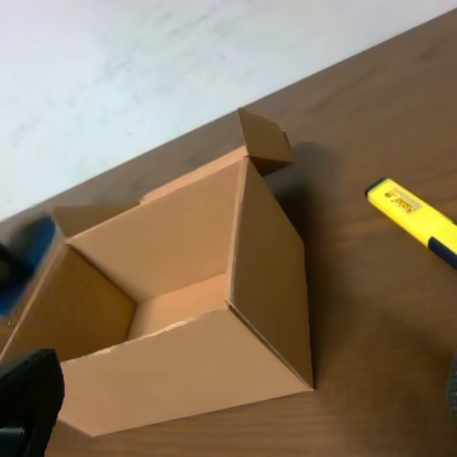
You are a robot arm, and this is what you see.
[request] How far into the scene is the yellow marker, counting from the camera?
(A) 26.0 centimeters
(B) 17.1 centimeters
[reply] A
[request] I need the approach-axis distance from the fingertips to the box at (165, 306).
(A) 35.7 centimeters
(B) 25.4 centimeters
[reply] B
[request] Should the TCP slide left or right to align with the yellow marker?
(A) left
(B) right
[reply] B
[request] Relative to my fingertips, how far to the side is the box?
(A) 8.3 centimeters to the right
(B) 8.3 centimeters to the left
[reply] B
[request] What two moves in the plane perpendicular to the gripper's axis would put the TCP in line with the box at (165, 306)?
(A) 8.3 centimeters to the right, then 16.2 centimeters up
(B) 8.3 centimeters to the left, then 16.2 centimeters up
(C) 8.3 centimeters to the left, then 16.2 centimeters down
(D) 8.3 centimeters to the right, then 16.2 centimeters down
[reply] C
